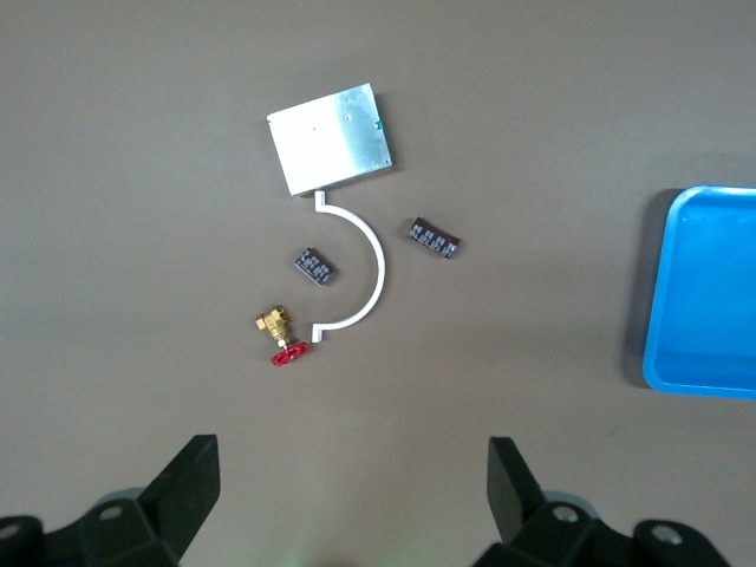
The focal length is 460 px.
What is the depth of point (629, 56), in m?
0.549
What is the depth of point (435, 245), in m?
0.576
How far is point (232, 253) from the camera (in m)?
0.617
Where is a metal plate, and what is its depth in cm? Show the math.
Position in the image: (328, 138)
Endpoints: (279, 155), (382, 123)
Apparent size = √((382 - 279)² + (155 - 123)²) = 108 px
Actual size ≈ 12.9 cm
Distance = focal length × actual size / apparent size = 460 × 12.9 / 108 = 54.9 cm
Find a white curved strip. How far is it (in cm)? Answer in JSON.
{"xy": [321, 207], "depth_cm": 57.5}
